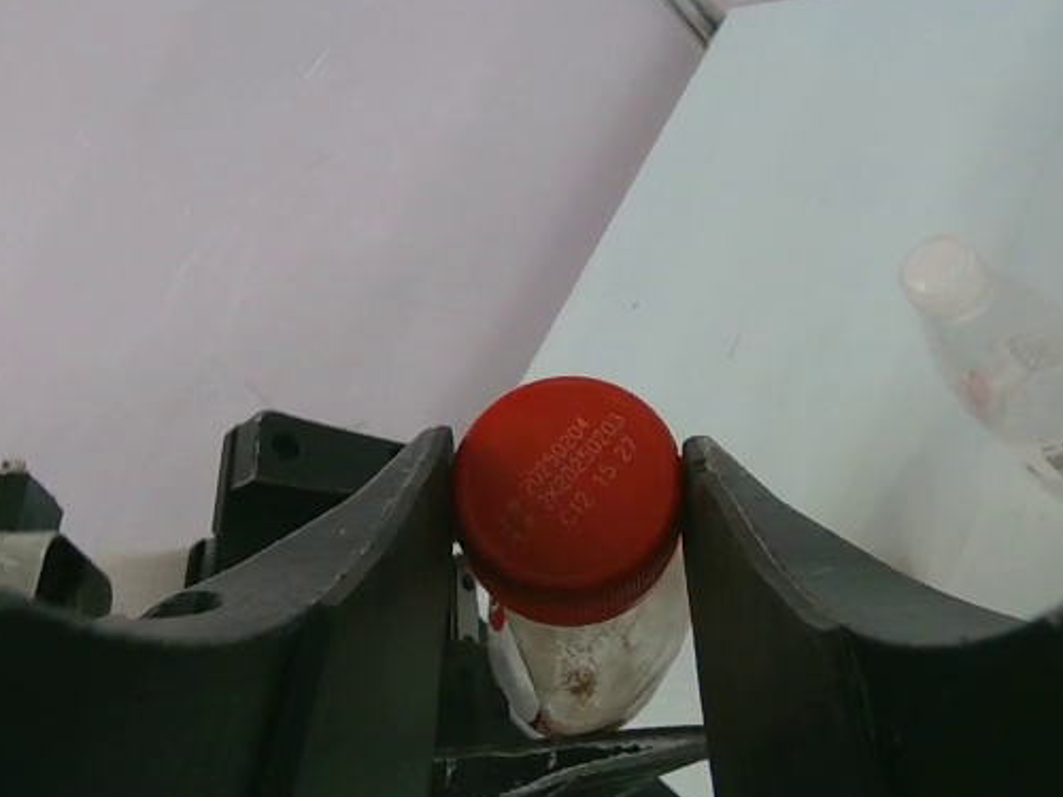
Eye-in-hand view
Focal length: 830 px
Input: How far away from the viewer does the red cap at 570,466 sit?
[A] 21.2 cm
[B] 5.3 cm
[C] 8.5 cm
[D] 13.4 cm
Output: [D]
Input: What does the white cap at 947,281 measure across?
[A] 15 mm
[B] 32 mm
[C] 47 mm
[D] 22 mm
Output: [B]
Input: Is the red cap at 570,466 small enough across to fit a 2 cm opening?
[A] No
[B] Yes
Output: [A]
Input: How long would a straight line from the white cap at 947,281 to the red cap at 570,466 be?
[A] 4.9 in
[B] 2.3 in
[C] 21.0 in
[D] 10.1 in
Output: [D]
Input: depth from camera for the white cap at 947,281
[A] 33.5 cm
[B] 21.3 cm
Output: [A]
